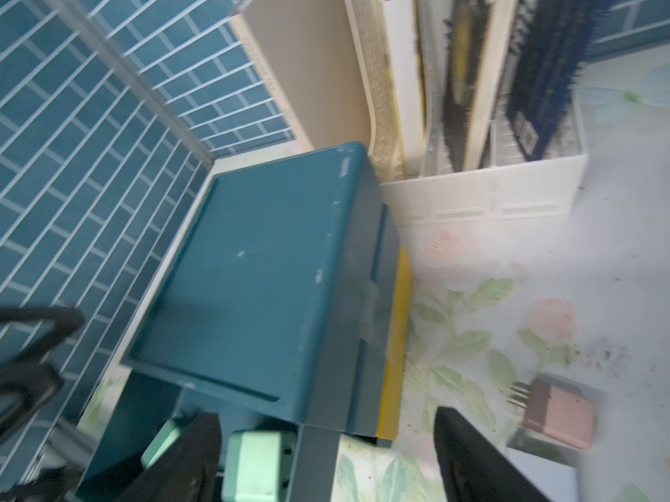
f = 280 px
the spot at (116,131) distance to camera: 68.5 centimeters
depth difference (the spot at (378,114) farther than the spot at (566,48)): 10.0 centimeters
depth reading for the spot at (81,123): 62.0 centimeters
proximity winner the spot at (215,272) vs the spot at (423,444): the spot at (215,272)
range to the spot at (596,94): 44.4 centimeters
